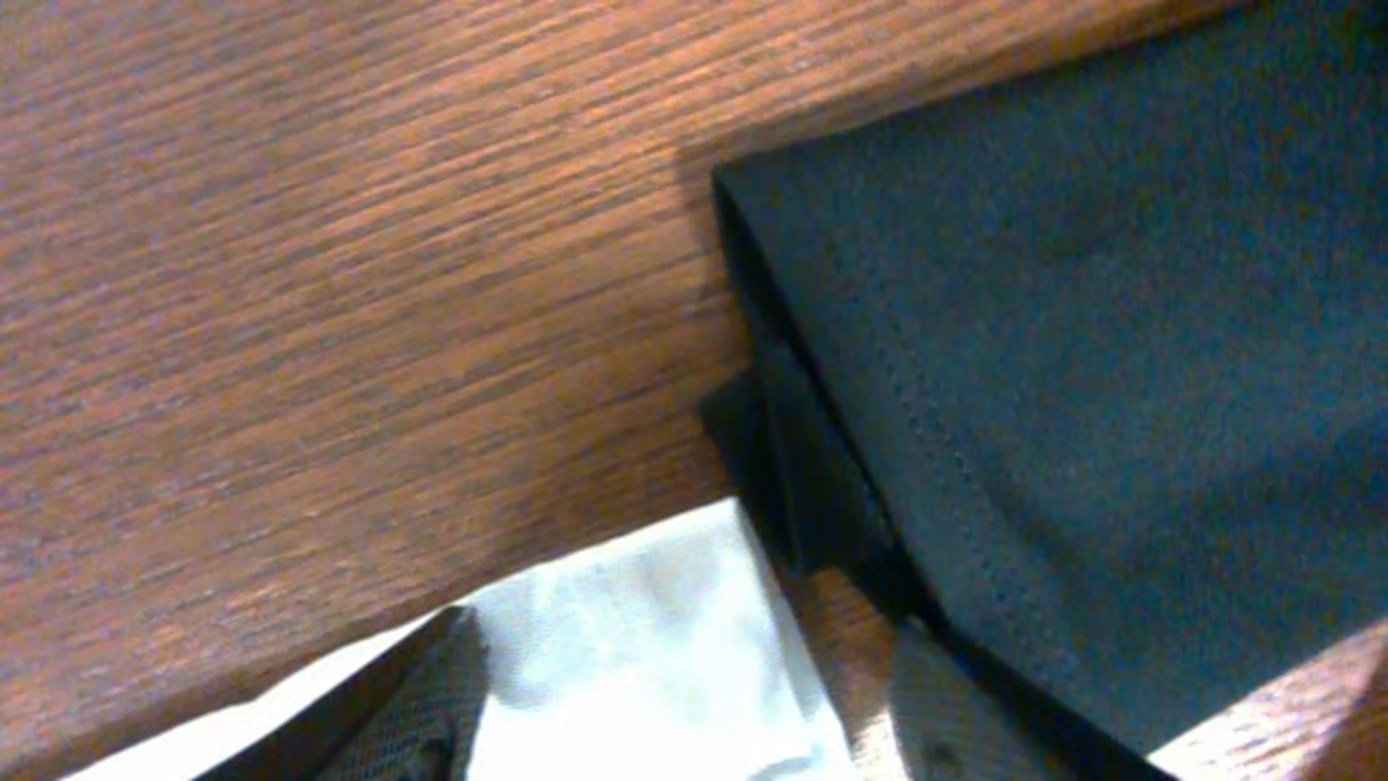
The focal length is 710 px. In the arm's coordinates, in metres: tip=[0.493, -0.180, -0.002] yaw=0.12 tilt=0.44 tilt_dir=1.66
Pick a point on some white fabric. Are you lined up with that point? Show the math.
White fabric: pixel (653, 673)
Where the gripper would land: (686, 635)
Offset right in the image ≈ -0.005 m
Offset up in the image ≈ -0.005 m
Image right, in the arm's axes = (cos(yaw), sin(yaw)) = (cos(0.12), sin(0.12)) = (0.993, 0.120)
Image up, in the arm's axes = (-sin(yaw), cos(yaw)) = (-0.120, 0.993)
Move = offset right × image right + offset up × image up = -0.005 × (0.993, 0.120) + (-0.005) × (-0.120, 0.993) = (-0.004, -0.006) m
New position = tip + move = (0.493, -0.180) + (-0.004, -0.006) = (0.489, -0.186) m
Length of the move = √((-0.004)² + (-0.006)²) = 0.007 m
Lined up (within 0.02 m)? 0.007 < 0.02, so yes
